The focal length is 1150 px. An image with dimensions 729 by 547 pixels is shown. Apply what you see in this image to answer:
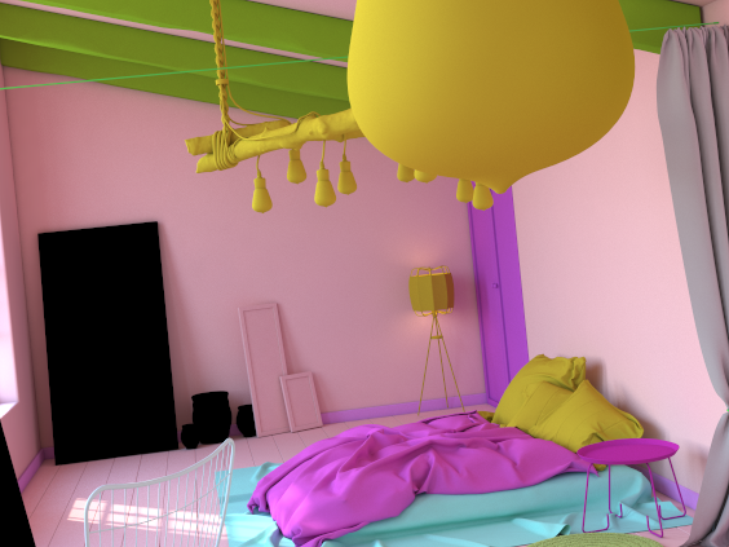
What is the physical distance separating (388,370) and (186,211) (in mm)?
2601

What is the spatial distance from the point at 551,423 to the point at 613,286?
1.05 m

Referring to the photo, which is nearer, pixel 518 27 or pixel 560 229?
pixel 518 27

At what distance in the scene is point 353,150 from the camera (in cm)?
1167

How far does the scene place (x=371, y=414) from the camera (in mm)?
11725

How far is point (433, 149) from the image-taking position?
38cm

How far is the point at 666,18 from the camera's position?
616 centimetres

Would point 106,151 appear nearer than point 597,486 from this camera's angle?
No

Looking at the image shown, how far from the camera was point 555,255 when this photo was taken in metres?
9.20

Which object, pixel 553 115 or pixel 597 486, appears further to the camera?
pixel 597 486

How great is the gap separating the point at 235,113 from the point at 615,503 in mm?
5930

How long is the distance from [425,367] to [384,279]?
100 cm

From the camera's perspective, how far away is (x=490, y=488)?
724cm

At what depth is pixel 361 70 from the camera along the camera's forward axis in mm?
385

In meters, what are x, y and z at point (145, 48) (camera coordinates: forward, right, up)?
(9.50, -1.82, 1.87)

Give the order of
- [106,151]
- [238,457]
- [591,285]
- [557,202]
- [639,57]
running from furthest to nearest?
[106,151]
[238,457]
[557,202]
[591,285]
[639,57]

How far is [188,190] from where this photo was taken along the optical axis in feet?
37.5

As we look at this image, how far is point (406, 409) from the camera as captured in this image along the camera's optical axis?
1178 centimetres

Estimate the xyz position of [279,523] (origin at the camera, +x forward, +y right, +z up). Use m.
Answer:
(7.48, -0.55, -1.61)

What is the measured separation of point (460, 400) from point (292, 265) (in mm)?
2151

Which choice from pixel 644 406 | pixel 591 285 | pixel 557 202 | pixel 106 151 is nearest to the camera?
pixel 644 406

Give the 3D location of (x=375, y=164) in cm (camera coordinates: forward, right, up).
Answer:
(1170, 11, 111)

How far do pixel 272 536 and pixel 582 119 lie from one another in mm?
7113
